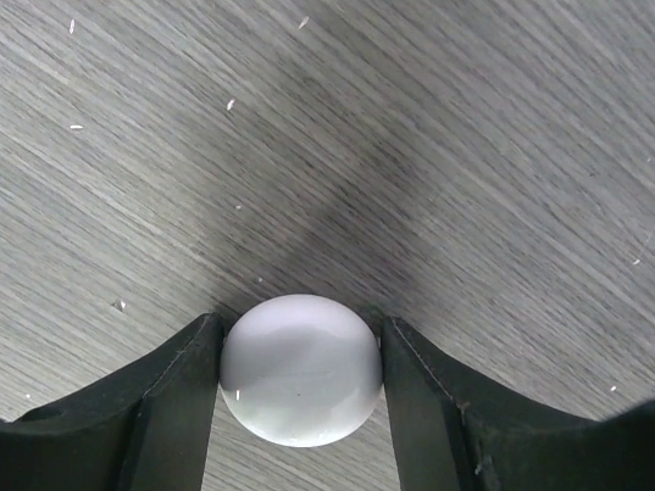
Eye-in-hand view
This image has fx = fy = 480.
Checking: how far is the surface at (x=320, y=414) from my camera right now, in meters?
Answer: ~0.136 m
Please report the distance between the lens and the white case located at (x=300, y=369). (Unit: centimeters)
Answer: ~13.3 cm
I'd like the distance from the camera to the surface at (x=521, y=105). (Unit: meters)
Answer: ~0.128 m
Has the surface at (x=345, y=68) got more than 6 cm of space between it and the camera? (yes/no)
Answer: yes
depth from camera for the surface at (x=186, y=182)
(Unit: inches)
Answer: ~5.2 in
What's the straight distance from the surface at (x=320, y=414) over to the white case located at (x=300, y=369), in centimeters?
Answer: ~1.5 cm
